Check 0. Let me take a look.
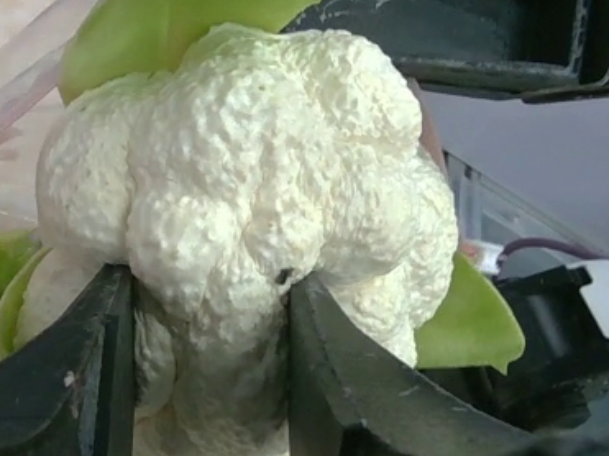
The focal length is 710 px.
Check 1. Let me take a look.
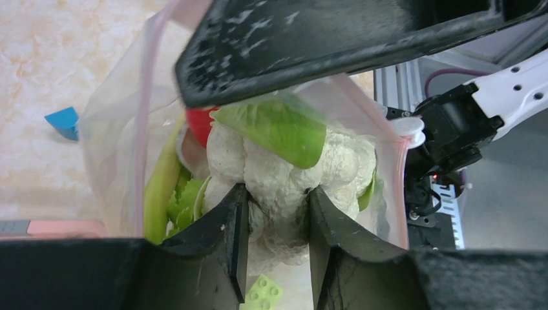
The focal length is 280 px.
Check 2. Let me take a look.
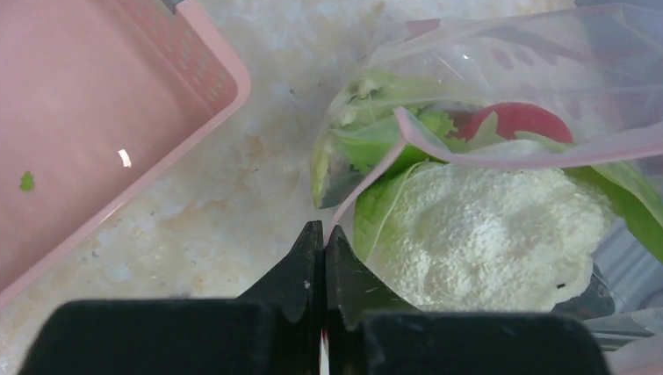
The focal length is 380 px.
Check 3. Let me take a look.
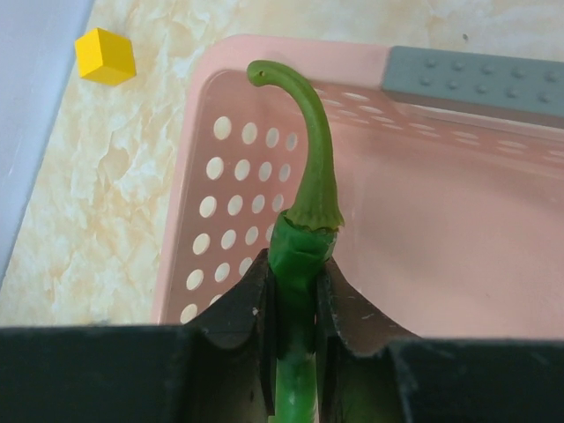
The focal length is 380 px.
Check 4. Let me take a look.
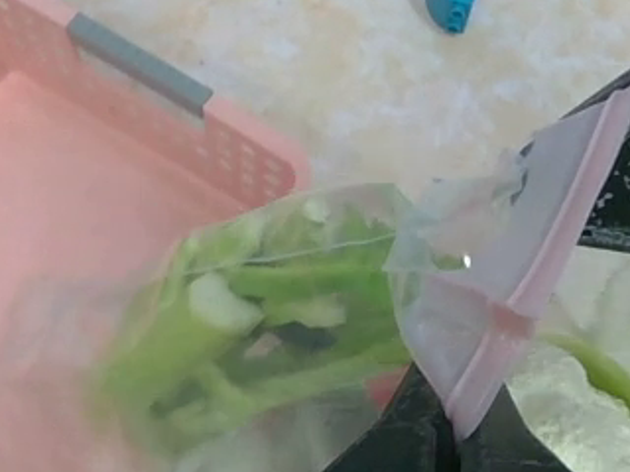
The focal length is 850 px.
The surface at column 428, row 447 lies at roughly 0.098 meters from the camera.
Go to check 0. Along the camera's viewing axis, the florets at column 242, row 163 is 0.125 meters out.
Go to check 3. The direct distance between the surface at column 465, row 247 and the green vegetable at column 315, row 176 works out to 0.095 meters.
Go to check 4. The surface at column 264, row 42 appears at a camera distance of 0.548 meters.
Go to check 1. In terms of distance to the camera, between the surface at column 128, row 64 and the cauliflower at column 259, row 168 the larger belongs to the surface at column 128, row 64.
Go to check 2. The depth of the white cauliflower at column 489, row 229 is 0.156 meters.
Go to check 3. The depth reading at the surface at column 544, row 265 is 0.148 meters.
